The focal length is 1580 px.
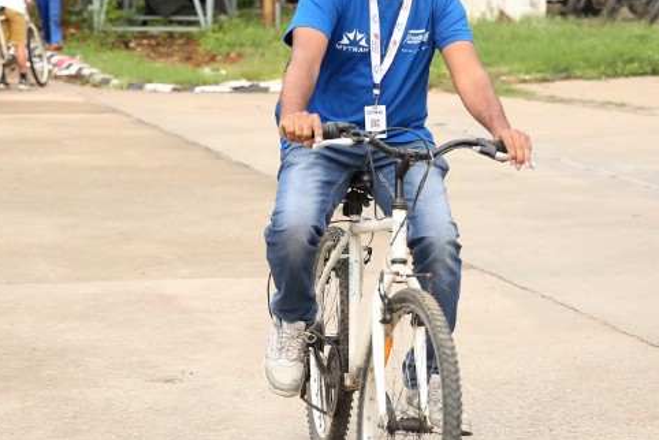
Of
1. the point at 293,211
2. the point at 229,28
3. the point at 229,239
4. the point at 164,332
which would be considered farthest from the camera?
the point at 229,28

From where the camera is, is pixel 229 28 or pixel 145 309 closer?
pixel 145 309

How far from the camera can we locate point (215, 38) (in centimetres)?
2248

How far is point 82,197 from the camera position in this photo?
10.2 m

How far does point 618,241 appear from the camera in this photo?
28.8 ft

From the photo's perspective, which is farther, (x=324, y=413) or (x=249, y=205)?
(x=249, y=205)

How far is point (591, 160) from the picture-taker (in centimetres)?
1187

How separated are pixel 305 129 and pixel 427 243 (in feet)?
1.66

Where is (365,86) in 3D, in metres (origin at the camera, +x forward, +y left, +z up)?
(4.71, -0.11, 0.40)

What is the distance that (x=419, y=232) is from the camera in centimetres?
443

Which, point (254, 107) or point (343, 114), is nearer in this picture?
point (343, 114)

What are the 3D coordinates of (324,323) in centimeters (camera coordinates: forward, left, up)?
(476, 1, -31)

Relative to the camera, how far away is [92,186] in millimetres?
10638

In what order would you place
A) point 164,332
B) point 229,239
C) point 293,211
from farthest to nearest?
1. point 229,239
2. point 164,332
3. point 293,211

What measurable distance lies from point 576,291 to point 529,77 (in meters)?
10.7

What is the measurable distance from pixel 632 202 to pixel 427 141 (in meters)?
5.73

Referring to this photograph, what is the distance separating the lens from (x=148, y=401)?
5.67m

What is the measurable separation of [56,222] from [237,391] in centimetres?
372

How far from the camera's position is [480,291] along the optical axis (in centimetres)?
748

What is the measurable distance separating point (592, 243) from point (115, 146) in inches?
205

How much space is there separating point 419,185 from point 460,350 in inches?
86.8

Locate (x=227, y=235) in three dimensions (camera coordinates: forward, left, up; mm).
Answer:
(8906, 573, -88)

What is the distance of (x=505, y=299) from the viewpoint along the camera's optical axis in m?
7.31
